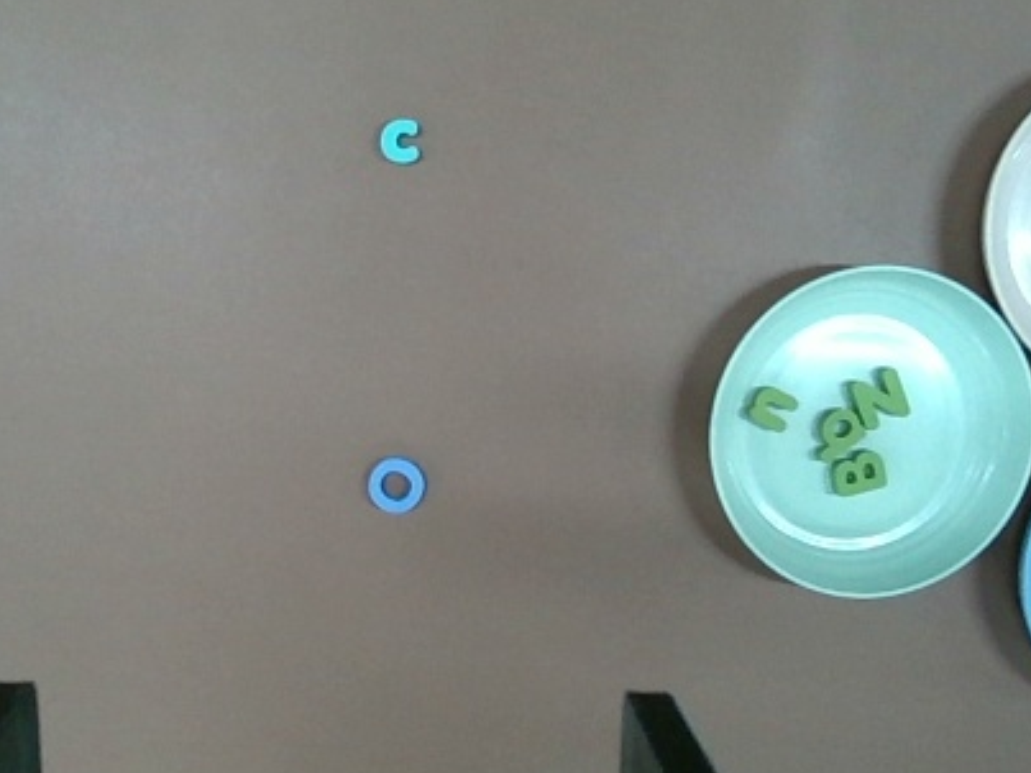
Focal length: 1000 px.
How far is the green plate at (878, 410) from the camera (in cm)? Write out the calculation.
Real size ≈ 19.6 cm
Opposite edges: (873, 267), (873, 595)
Size in pixels = 595 − 267 = 328 px
Distance = focal length × real size / size in pixels = 1000 × 19.6 / 328 = 59.8 cm
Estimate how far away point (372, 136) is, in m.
0.574
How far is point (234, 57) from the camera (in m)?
0.568
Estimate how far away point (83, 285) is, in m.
0.578
